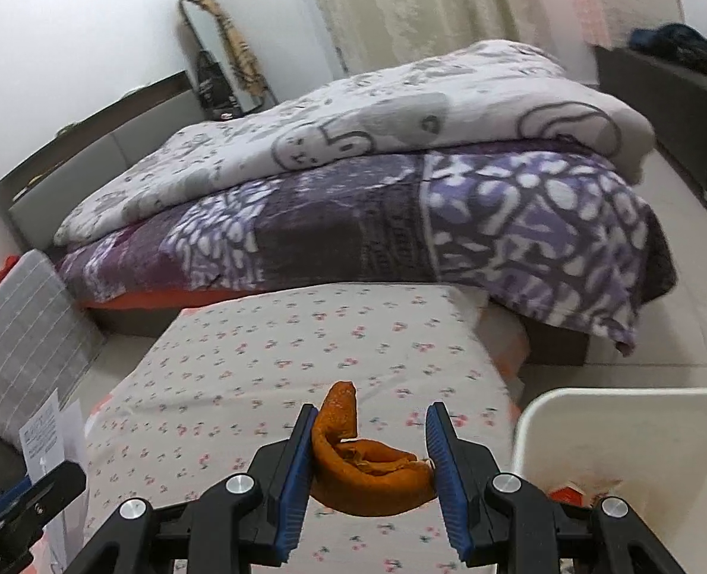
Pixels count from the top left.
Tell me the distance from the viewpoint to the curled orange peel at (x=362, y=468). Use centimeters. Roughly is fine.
Looks like 10 centimeters.
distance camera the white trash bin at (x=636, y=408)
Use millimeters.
Around 231 millimeters.
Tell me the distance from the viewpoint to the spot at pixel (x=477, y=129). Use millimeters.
Its depth is about 457 millimeters.
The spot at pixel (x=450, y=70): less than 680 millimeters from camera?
no
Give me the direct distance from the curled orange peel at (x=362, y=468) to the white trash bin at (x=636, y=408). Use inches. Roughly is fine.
About 11 inches apart.
